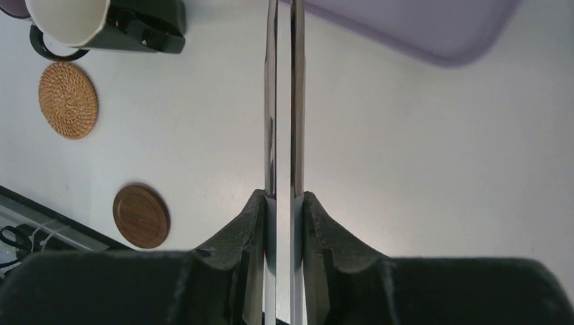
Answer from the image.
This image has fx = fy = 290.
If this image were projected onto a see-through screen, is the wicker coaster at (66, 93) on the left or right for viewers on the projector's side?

left

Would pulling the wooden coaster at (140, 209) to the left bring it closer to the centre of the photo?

no

